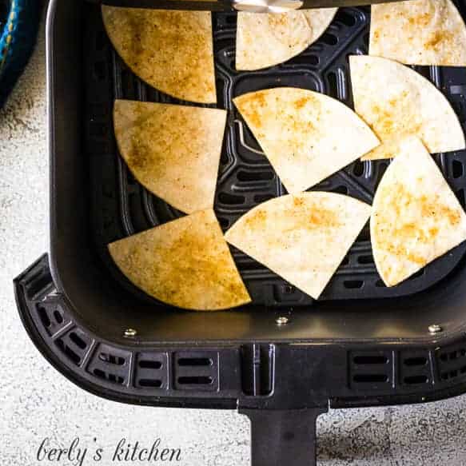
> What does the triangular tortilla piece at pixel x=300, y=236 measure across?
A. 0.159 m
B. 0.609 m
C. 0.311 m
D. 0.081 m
D.
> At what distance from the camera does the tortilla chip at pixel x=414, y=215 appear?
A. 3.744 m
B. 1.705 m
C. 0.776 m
C.
